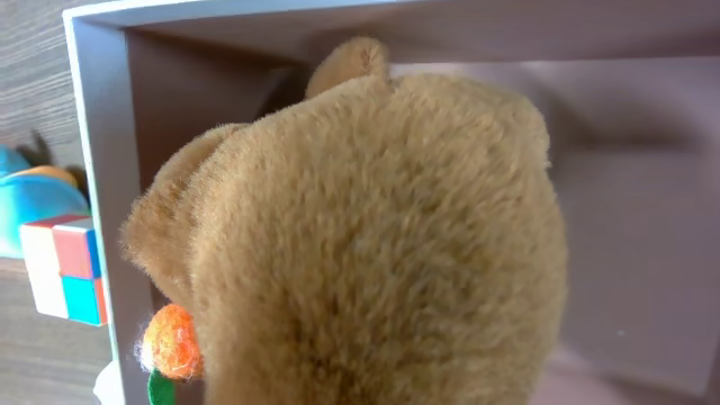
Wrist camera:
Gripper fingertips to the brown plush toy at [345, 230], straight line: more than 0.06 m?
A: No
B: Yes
A
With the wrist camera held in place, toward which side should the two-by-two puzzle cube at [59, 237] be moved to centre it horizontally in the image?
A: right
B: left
A
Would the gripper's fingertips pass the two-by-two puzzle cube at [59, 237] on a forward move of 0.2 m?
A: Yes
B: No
A
